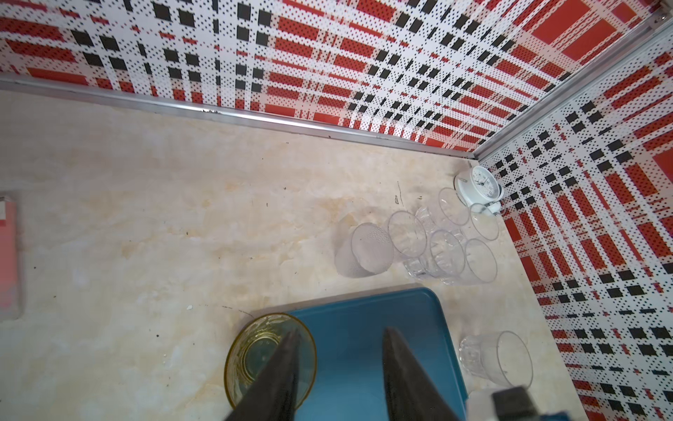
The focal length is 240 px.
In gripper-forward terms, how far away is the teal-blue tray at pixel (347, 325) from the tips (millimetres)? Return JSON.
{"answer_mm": 211}
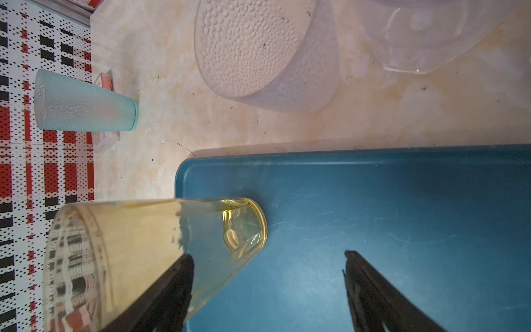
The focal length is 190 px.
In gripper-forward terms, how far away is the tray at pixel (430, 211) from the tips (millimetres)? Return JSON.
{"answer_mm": 40}
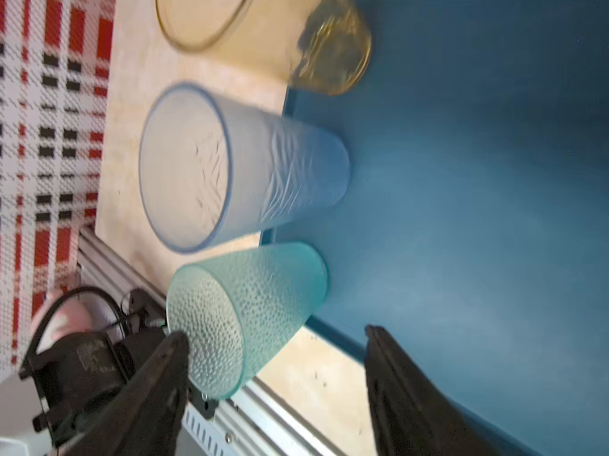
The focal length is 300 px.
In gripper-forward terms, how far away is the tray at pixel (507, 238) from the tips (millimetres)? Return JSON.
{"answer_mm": 94}
